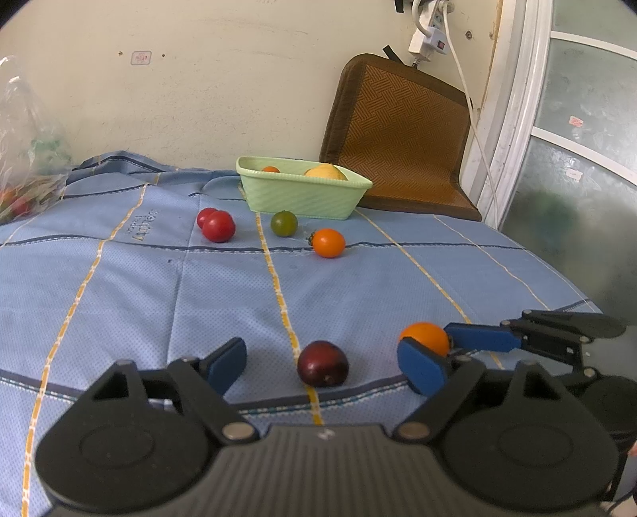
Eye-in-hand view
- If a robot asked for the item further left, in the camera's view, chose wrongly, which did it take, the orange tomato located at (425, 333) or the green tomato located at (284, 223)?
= the orange tomato
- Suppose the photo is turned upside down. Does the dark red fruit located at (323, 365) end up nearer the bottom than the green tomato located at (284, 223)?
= no
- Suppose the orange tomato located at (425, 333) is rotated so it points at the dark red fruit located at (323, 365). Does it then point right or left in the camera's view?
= left
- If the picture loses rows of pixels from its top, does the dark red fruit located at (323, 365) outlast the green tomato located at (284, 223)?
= yes
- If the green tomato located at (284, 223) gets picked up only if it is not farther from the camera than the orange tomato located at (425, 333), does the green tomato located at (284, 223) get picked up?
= no
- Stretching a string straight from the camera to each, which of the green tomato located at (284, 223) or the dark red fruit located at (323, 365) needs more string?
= the green tomato
